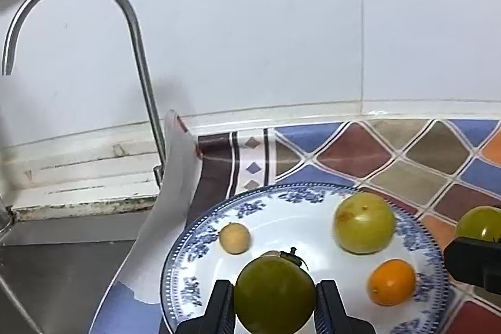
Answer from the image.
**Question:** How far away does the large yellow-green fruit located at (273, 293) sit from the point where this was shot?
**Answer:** 10.9 centimetres.

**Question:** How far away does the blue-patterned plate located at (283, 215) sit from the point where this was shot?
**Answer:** 32.8 centimetres.

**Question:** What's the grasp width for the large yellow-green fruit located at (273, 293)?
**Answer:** 2.7 centimetres.

